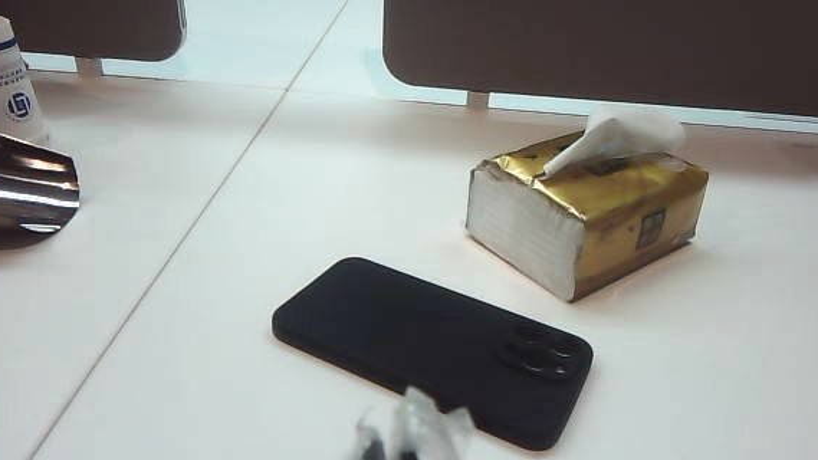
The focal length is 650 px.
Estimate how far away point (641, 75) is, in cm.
66.2
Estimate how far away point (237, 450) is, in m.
0.28
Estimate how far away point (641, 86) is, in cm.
66.8
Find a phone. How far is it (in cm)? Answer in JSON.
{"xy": [400, 329], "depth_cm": 34.7}
